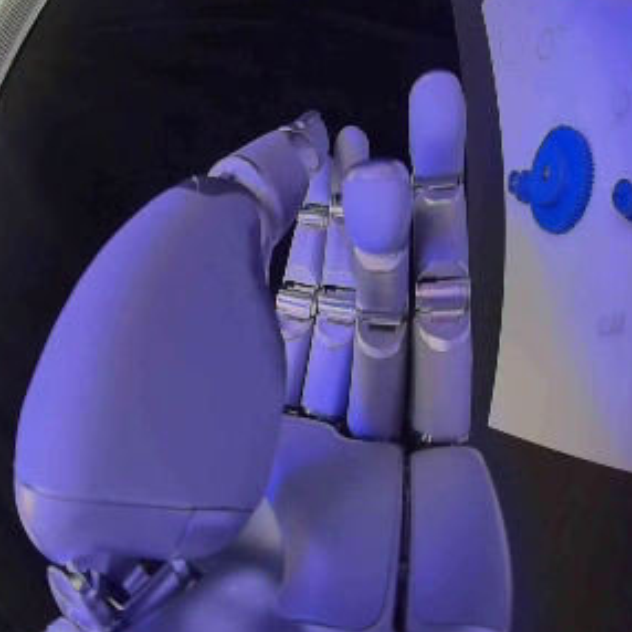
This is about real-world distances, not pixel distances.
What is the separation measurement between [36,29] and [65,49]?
37.4cm

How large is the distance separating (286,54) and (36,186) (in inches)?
36.82

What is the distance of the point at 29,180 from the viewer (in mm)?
681

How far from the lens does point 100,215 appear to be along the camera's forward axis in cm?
69.1

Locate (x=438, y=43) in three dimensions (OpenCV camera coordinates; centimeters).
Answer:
(42.0, -63.0, 73.7)

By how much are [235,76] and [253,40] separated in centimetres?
11.9

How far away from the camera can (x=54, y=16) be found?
0.703 meters

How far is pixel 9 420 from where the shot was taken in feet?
2.204

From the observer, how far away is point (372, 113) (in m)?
0.718

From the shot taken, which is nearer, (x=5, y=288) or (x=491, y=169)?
(x=491, y=169)

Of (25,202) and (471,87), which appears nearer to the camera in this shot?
(471,87)

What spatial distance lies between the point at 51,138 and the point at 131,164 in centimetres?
41.6

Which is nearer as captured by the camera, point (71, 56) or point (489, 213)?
point (489, 213)

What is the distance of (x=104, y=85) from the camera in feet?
2.296

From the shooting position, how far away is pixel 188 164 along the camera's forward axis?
702mm

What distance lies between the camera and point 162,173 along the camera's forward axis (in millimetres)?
699

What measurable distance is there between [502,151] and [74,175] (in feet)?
3.501

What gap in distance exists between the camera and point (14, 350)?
2.211ft

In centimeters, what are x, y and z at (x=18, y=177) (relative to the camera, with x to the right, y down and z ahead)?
(-108.2, -36.1, 67.8)

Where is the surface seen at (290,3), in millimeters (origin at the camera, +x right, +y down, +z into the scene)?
(-38, -774, 723)

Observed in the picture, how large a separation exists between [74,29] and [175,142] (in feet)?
2.635
